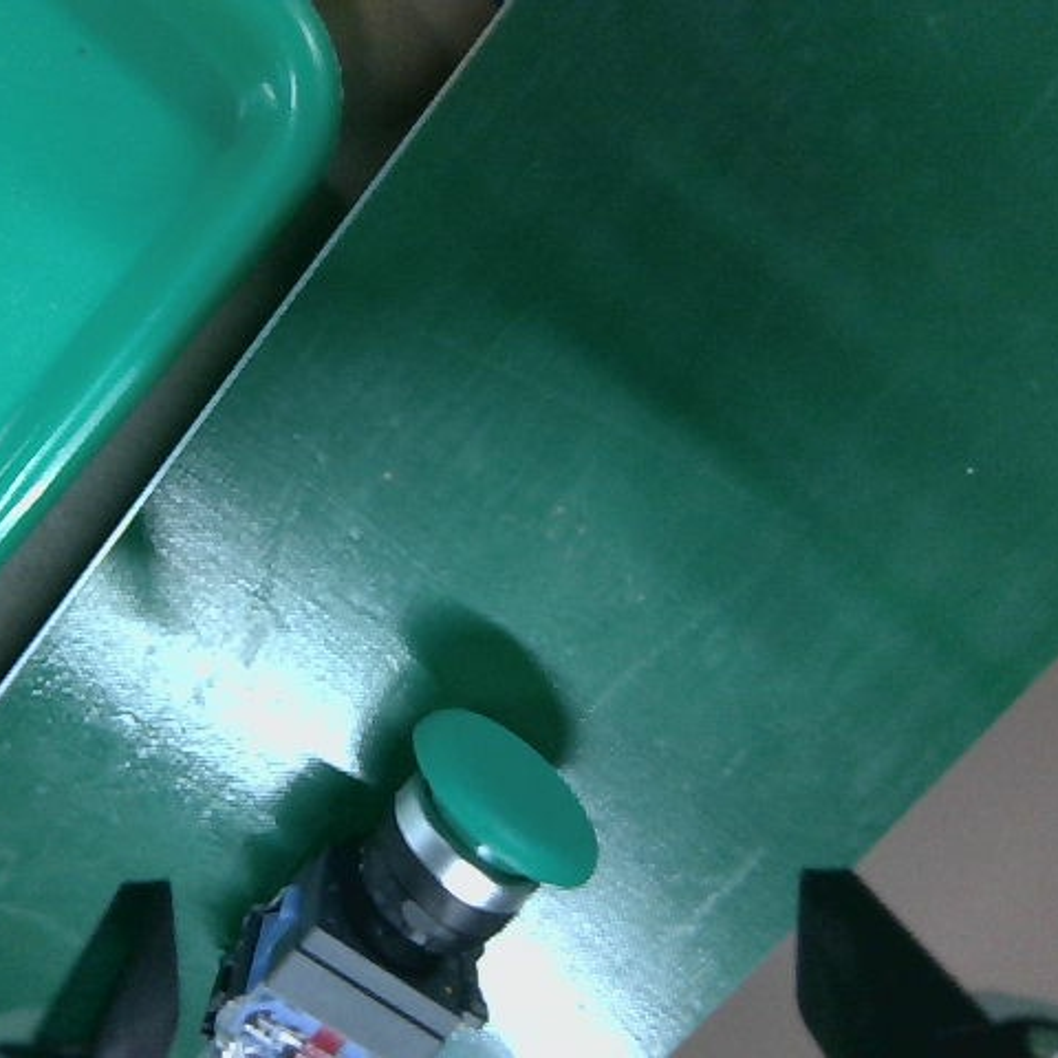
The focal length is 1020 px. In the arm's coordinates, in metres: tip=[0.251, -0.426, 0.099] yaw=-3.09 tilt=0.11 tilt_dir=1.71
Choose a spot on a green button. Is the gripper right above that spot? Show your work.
Green button: at (455, 867)
Where the gripper would land: (475, 871)
Offset right in the image ≈ -0.003 m
Offset up in the image ≈ 0.001 m
Image right, in the arm's axes = (cos(yaw), sin(yaw)) = (cos(-3.09), sin(-3.09)) = (-0.999, -0.052)
Image up, in the arm's axes = (-sin(yaw), cos(yaw)) = (0.052, -0.999)
Move = offset right · image right + offset up · image up = -0.003 · (-0.999, -0.052) + 0.001 · (0.052, -0.999) = (0.003, -0.001) m
New position = tip + move = (0.251, -0.426) + (0.003, -0.001) = (0.254, -0.427) m
Distance to move = √(0.003² + (-0.001)²) = 0.003 m
Lined up (within 0.02 m)? 0.003 < 0.02, so yes
